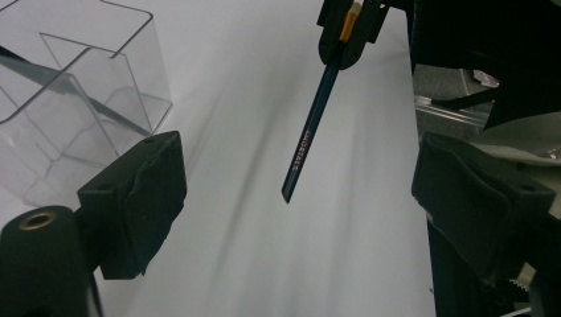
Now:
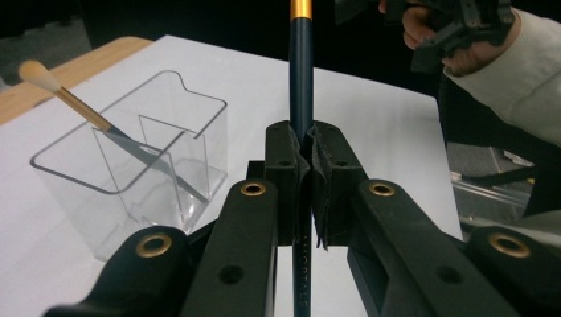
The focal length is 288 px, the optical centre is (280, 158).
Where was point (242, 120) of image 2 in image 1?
[189, 44]
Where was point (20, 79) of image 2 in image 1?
out of view
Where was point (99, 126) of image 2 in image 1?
out of view
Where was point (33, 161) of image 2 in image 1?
out of view
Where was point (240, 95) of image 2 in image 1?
[185, 14]
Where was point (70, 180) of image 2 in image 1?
out of view
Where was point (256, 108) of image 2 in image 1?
[204, 29]
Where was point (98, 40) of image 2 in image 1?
out of view
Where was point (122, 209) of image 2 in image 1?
[17, 144]
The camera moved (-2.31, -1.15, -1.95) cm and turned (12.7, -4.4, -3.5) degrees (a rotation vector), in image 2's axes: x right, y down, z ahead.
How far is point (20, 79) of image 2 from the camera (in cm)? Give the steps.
In image 1: out of view, so can't triangulate
Estimated depth ≈ 151.8 cm
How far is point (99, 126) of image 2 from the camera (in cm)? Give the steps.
In image 1: out of view, so can't triangulate
Estimated depth ≈ 18.6 cm
